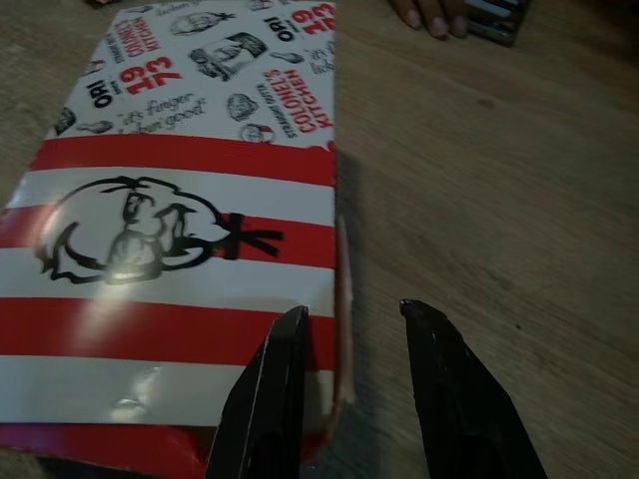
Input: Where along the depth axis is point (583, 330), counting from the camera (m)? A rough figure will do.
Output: 0.21 metres
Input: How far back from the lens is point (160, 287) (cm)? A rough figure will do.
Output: 12 centimetres
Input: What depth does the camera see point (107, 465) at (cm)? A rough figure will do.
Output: 10 centimetres
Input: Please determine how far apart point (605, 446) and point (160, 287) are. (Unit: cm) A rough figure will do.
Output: 20 centimetres
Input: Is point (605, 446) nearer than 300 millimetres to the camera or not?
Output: Yes
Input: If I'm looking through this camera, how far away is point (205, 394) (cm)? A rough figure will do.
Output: 11 centimetres
